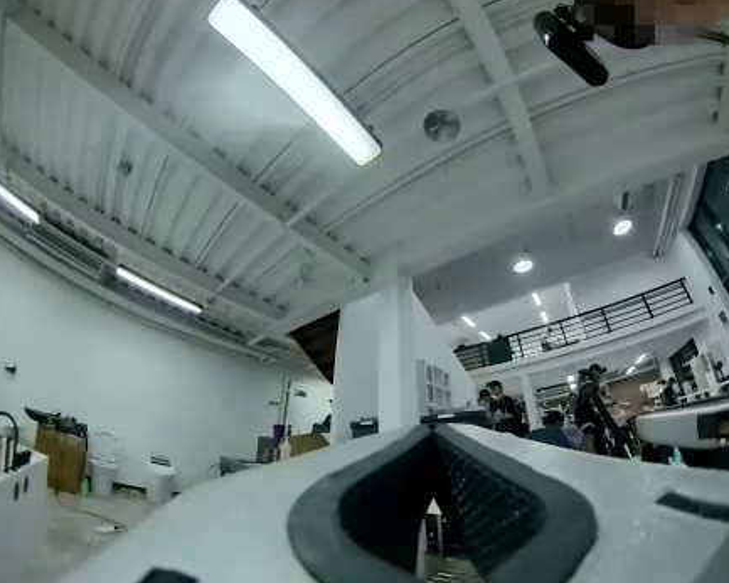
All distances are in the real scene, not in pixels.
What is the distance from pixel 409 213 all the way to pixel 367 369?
1.84 m

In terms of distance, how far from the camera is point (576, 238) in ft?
16.49

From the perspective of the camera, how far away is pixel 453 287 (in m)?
7.37

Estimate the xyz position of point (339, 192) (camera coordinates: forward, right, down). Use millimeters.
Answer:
(2094, -228, -819)

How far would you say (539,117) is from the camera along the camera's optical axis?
4.208 feet

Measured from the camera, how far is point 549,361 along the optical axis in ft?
18.00

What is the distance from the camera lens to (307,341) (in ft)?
13.77

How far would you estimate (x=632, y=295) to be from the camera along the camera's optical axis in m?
4.56

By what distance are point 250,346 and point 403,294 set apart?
336.6 centimetres

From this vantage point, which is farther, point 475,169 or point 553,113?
point 475,169

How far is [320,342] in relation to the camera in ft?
13.49

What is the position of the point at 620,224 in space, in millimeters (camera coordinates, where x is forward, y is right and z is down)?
(4223, 6215, -1787)

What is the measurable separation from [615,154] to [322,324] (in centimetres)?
393.2

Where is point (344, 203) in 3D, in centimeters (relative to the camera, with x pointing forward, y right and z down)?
(217.7, -18.9, -76.0)

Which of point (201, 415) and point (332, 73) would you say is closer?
point (332, 73)

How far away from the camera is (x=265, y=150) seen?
1804 millimetres

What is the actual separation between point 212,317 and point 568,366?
8298mm

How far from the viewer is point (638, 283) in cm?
448.9

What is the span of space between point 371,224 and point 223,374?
12.721ft

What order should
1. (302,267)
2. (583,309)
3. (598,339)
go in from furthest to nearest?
(583,309) > (598,339) > (302,267)

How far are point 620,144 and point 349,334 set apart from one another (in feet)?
10.68

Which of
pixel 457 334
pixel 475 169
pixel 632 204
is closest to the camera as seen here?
pixel 475 169

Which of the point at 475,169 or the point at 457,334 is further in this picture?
the point at 457,334
